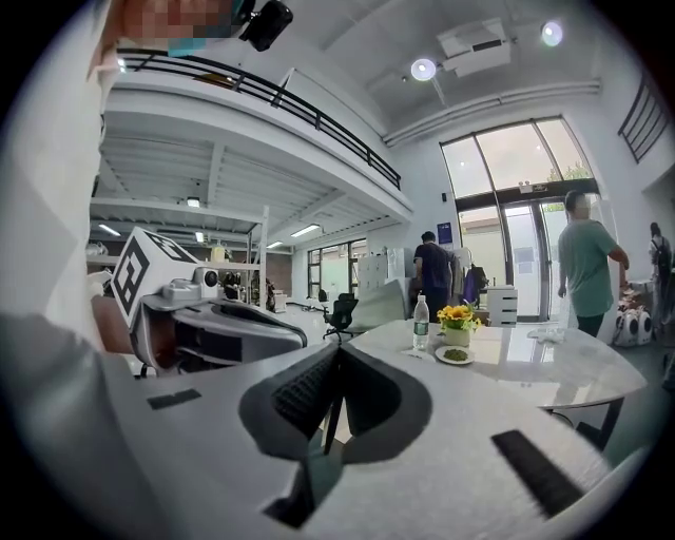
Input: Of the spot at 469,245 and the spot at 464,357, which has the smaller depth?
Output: It's the spot at 464,357.
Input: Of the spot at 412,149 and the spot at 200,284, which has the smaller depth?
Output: It's the spot at 200,284.
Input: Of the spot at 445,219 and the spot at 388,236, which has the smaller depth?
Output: It's the spot at 445,219.
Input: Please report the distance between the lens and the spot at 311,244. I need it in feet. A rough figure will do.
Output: Roughly 20 feet from the viewpoint.
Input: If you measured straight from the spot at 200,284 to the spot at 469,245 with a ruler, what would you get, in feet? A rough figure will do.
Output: It comes to 14 feet.
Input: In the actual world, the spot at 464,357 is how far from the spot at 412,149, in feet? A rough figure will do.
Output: 16 feet or so.
